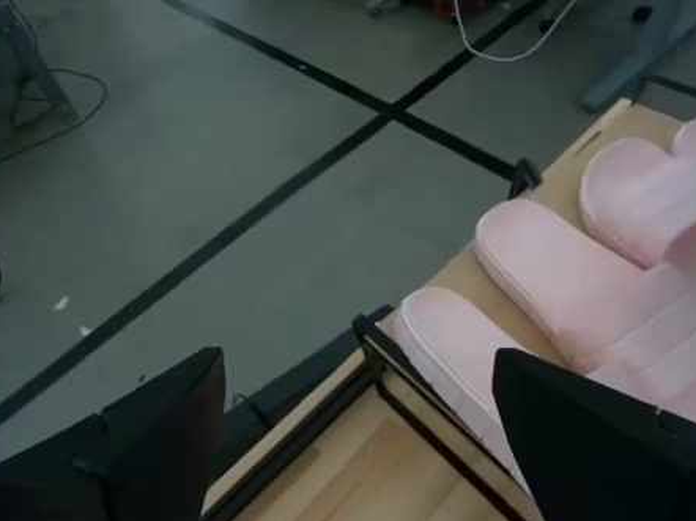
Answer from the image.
<question>Along the gripper's pointing direction, how far is the fingertip plane from the slides located at (596, 284)?</question>
<answer>27.5 cm</answer>
<question>Tell me the sideways offset of the slides located at (596, 284) relative to the end effector.</question>
<answer>right by 20.7 cm</answer>
